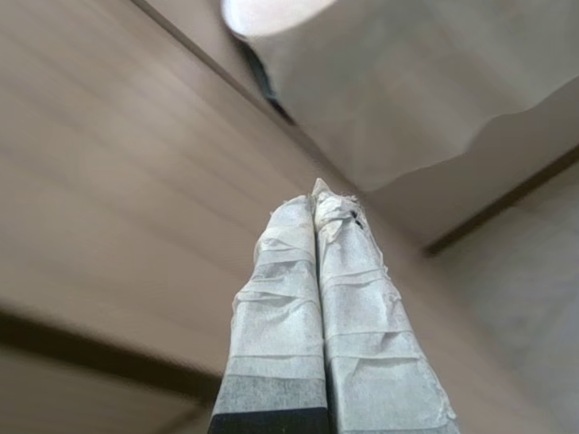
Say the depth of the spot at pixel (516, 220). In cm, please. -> 85.4
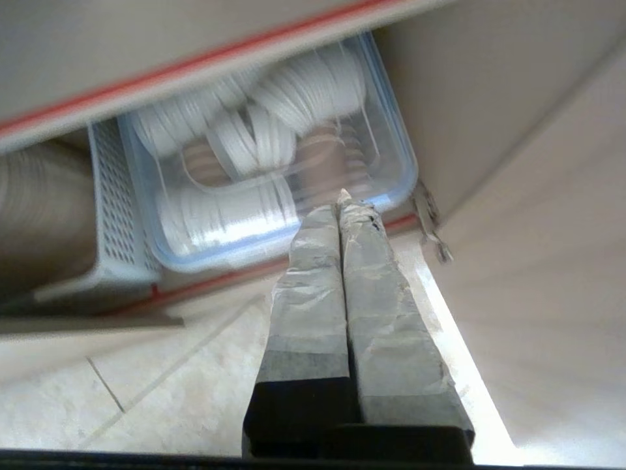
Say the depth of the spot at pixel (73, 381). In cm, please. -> 74.7
